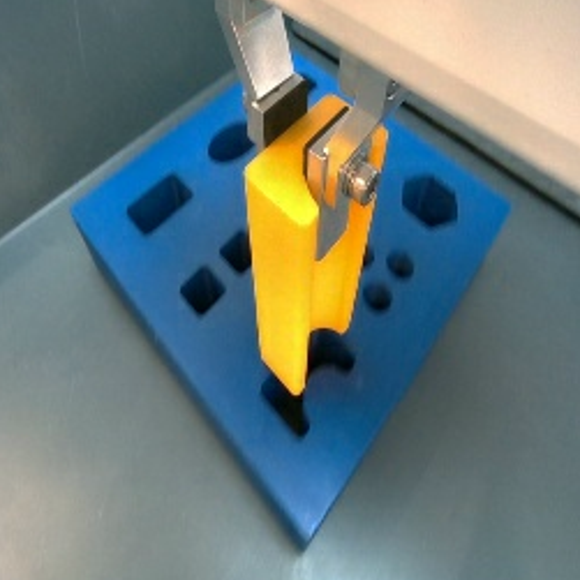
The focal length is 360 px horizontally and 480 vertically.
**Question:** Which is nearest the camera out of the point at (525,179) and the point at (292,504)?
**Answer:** the point at (292,504)

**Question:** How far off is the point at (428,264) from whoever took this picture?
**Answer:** around 23.9 cm

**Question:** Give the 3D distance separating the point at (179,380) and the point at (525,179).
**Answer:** around 33.9 cm

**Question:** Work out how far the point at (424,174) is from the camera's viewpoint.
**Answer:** around 27.7 cm

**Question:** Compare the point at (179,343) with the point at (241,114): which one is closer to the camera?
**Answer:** the point at (179,343)

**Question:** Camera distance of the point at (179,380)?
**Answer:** around 25.2 cm

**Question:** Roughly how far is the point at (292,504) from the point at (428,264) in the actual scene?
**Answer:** around 14.4 cm

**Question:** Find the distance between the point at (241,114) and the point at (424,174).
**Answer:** around 15.2 cm

